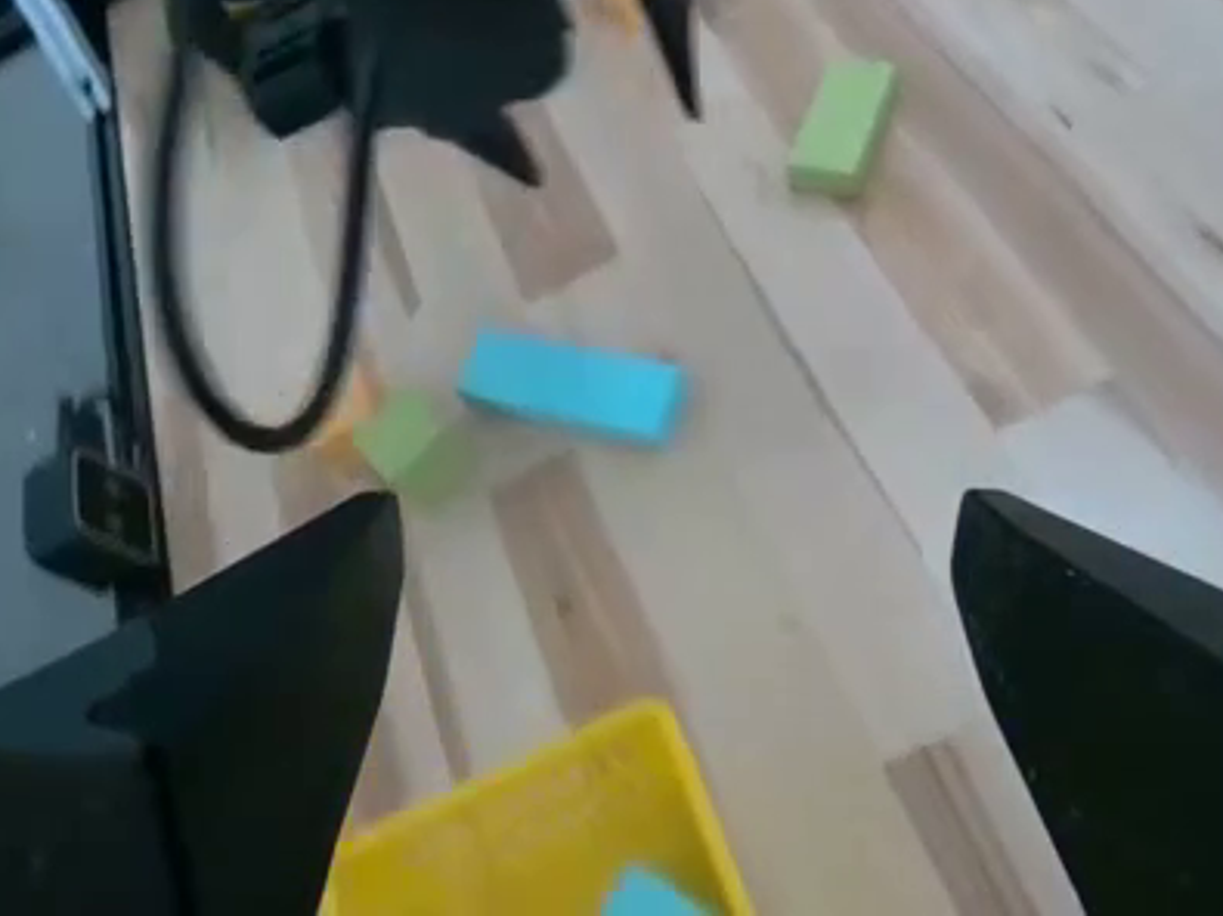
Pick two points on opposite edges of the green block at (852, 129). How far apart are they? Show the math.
Physical span ≈ 3.2 cm
Edge pixels: (808, 114), (878, 139)
Span in the image = √((878 − 808)² + (139 − 114)²) = 74 px
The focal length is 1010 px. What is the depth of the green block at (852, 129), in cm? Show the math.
Depth = focal length × physical span / span in the image = 1010 × 3.2 / 74 = 43.7 cm
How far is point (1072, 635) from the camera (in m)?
0.09
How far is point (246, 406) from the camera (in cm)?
46.2
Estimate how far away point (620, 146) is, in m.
0.47
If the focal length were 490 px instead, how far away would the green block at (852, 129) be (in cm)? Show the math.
Depth = focal length × physical span / span in the image = 490 × 3.2 / 74 = 21.2 cm
